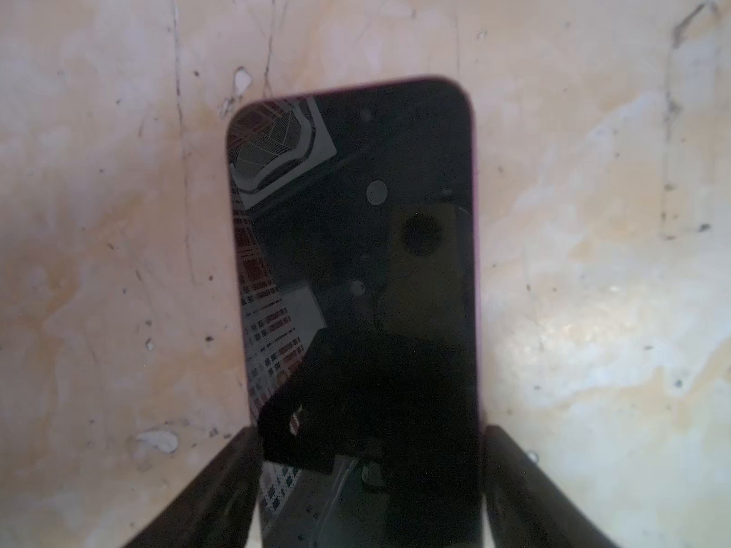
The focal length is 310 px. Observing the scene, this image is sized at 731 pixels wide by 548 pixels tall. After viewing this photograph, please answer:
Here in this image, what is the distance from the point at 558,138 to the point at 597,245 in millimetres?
31

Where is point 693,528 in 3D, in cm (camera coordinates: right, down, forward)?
(10.0, 7.2, 9.2)

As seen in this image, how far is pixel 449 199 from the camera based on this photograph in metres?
0.088

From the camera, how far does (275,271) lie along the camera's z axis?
99 mm

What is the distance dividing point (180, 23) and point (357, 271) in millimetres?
92

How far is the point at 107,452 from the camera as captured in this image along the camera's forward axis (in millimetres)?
116

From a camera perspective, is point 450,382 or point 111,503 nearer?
point 450,382

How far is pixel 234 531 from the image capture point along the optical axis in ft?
0.265

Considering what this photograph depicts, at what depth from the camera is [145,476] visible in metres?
0.115

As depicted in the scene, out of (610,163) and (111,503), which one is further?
(111,503)

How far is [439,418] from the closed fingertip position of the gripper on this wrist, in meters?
0.024

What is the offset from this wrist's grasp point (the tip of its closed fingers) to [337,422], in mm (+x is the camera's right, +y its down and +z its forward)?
(-10, -6, 5)

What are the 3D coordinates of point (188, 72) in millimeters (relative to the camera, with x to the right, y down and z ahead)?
(-56, -60, 98)

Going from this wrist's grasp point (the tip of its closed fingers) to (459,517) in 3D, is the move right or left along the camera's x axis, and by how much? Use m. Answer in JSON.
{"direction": "right", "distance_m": 0.029}

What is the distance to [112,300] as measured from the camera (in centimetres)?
10.9

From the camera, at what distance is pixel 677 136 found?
82 mm

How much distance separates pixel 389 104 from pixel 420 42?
0.018 m

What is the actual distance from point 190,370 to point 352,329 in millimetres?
60

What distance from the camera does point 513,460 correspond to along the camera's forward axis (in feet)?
0.254

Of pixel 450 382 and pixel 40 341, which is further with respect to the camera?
pixel 40 341

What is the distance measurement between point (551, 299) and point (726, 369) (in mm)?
52

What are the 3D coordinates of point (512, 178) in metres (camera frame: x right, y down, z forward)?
(0.043, -0.026, 0.089)

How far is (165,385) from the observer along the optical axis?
0.361 ft

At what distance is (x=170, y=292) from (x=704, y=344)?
0.166m

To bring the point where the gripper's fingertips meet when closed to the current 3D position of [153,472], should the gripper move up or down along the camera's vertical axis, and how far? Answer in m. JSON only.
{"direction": "down", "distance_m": 0.018}
